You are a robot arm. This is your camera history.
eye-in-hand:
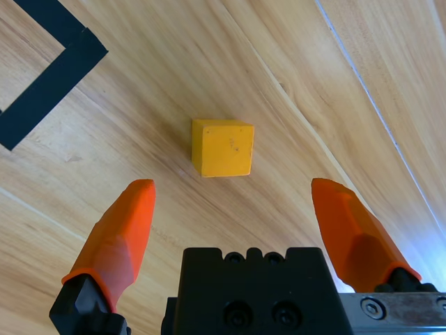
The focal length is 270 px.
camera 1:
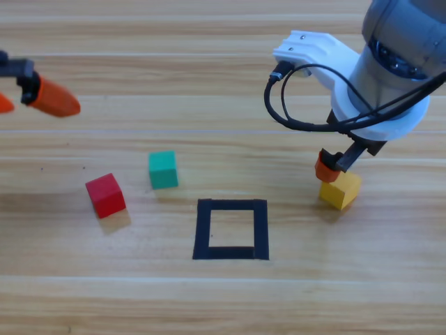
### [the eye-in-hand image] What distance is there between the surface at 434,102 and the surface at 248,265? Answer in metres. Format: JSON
{"value_m": 0.340}

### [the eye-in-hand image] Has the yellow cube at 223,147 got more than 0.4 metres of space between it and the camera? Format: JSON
{"value": false}

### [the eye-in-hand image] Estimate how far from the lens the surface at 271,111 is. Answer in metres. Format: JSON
{"value_m": 0.249}

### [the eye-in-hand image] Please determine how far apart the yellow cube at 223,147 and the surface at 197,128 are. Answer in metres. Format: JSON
{"value_m": 0.027}

